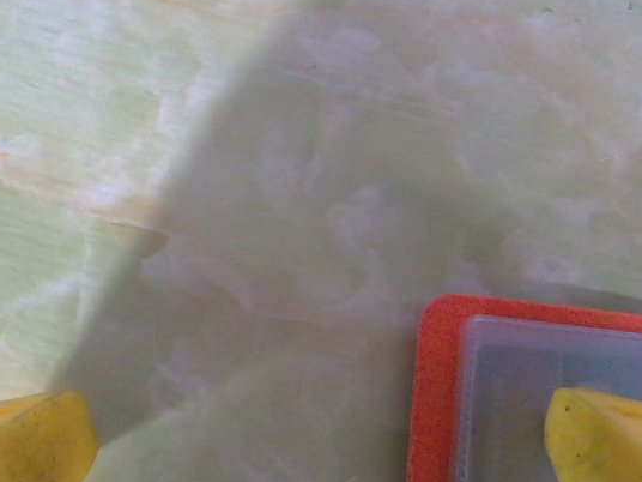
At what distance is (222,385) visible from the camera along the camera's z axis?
97 millimetres

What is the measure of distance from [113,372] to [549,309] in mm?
94

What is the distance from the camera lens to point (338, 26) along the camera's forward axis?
0.111 meters

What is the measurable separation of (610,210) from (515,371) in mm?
49

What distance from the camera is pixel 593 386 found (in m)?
0.105

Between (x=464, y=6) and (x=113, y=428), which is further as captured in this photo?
(x=464, y=6)

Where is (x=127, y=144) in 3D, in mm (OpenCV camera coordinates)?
(-42, -21, 99)

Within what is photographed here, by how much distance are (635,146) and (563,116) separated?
0.069 ft

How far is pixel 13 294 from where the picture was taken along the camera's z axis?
92 mm

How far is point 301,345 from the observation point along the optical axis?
0.332 ft

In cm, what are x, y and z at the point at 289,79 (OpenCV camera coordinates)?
(-0.7, -3.7, 10.8)

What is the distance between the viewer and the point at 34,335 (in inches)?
3.62

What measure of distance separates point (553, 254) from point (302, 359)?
65 mm

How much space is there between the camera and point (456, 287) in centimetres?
10.9

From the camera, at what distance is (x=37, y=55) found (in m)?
0.098

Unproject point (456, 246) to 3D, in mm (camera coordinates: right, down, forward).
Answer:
(31, 1, 110)

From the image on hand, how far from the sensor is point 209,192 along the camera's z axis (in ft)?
0.333

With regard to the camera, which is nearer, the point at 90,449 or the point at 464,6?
the point at 90,449

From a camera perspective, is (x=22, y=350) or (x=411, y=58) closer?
(x=22, y=350)

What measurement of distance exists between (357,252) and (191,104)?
49 mm

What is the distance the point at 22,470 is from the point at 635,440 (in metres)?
0.093
